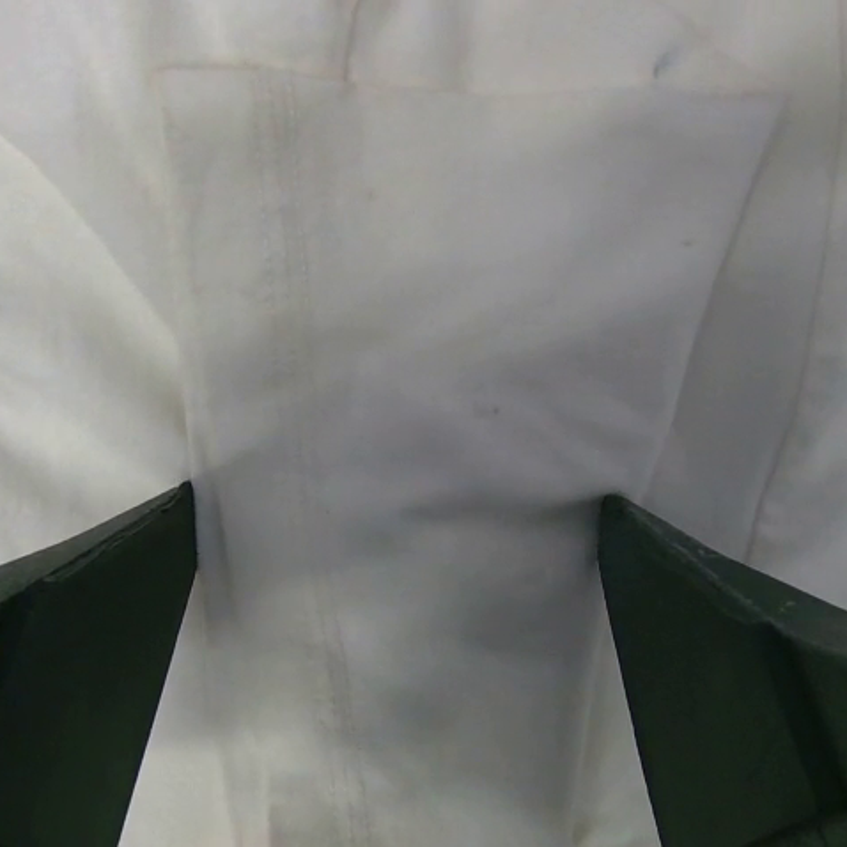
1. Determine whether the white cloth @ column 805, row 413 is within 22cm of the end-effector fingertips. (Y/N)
Y
